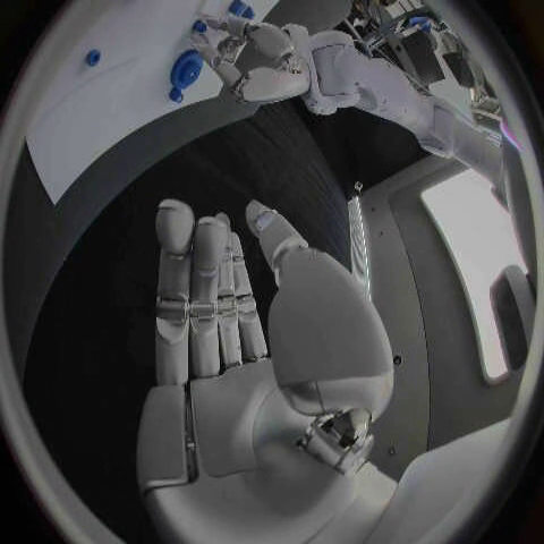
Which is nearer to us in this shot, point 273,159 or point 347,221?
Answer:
point 273,159
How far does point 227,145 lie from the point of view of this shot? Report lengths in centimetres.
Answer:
84.4
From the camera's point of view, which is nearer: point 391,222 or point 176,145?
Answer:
point 176,145
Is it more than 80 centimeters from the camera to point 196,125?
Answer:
No
